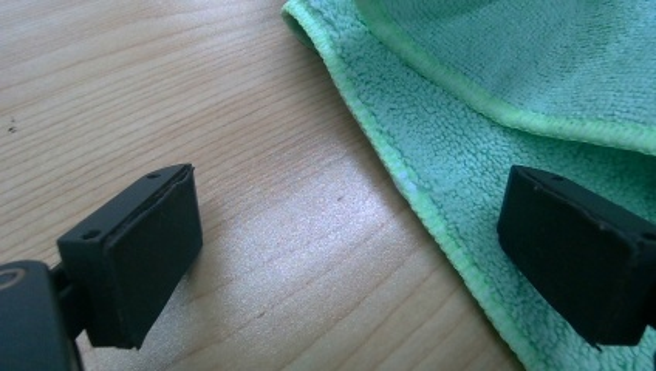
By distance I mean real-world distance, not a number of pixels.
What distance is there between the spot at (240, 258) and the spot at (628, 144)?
10.2 centimeters

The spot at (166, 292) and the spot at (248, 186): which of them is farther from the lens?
The spot at (248, 186)

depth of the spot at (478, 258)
8.7 centimeters

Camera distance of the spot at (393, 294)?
9.3 centimeters

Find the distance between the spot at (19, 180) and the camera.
10.4 centimeters

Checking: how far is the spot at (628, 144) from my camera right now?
7.8 centimeters

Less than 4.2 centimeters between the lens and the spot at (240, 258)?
No

